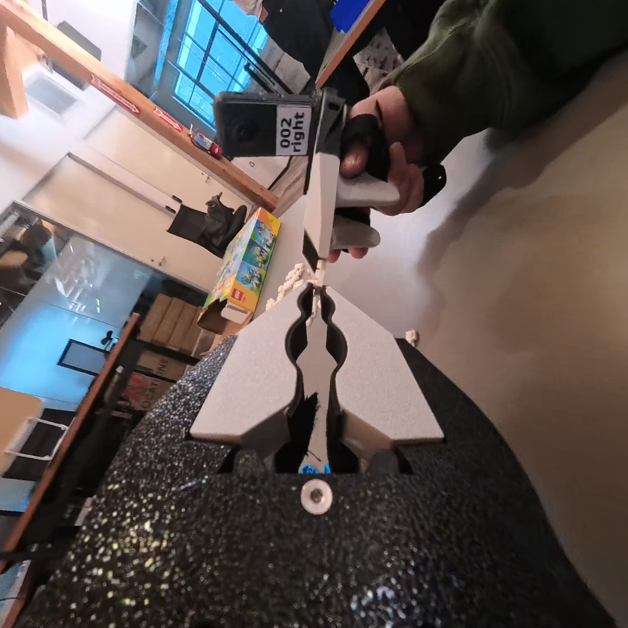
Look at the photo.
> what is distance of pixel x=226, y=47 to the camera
Approx. 424 cm.
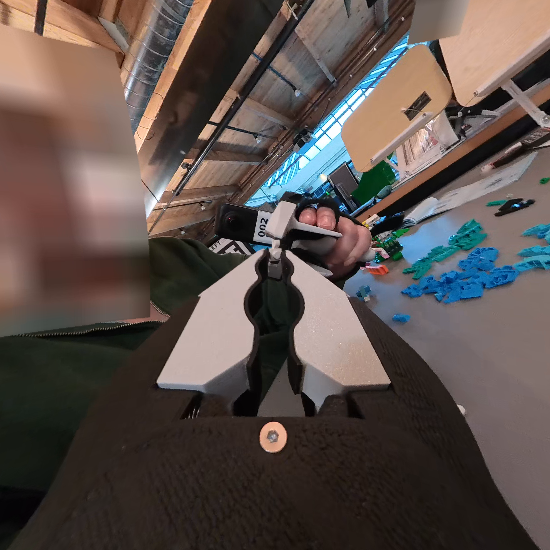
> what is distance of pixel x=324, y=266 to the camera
Approx. 25 cm.
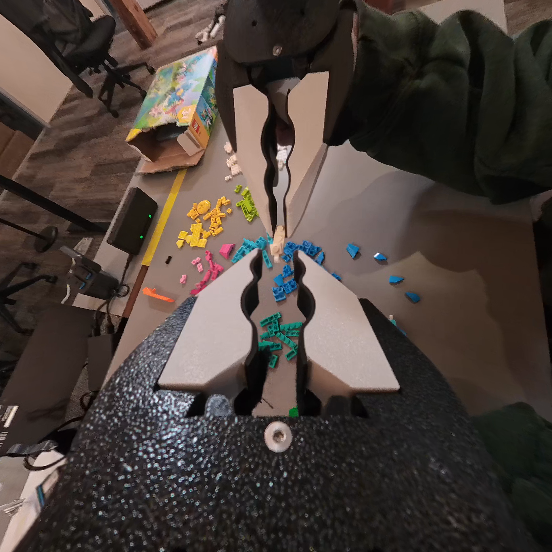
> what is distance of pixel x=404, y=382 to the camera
Approx. 6 cm.
